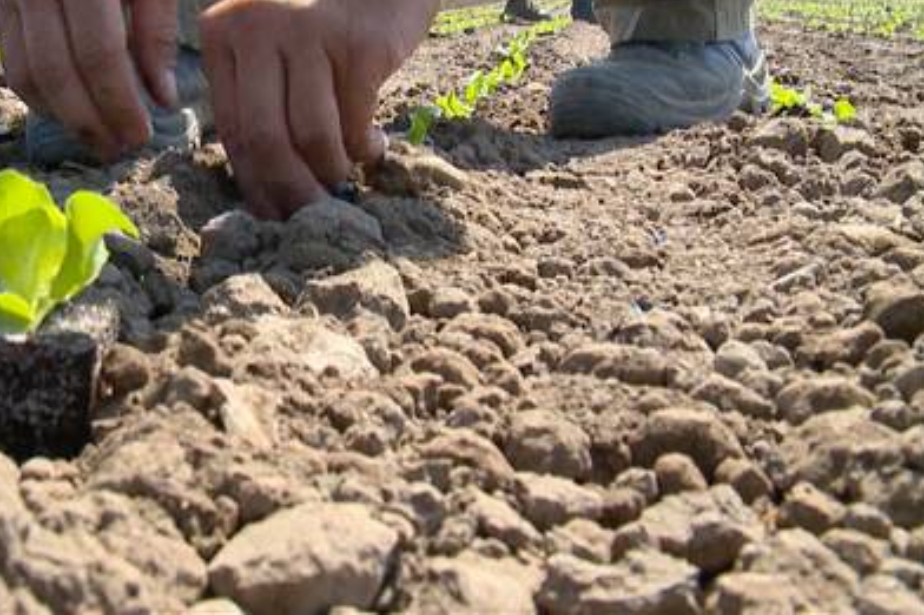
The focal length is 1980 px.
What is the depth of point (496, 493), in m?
1.11
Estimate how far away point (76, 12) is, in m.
1.46
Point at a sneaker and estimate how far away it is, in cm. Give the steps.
Position in the image: (658, 88)
Edges: (550, 107), (767, 69)
Size in the image = sqrt((767 - 550)^2 + (107 - 69)^2) = 220 px
Real size ≈ 24.0 cm
Depth = focal length * real size / size in the image = 1980 * 24.0 / 220 = 216.0 cm
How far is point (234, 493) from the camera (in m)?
1.07
